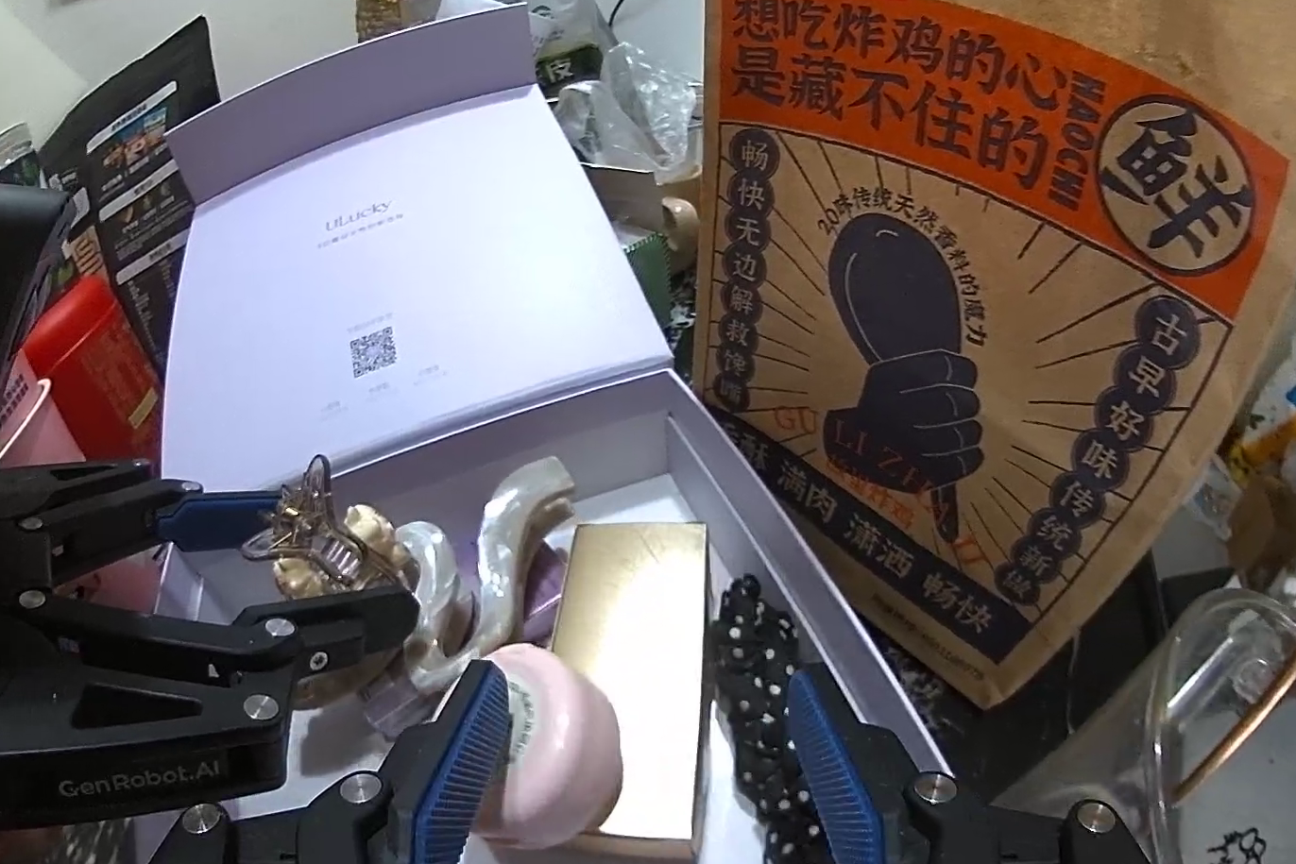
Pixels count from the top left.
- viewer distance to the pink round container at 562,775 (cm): 11.4
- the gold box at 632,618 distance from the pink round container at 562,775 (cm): 5.9
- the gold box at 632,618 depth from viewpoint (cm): 16.5
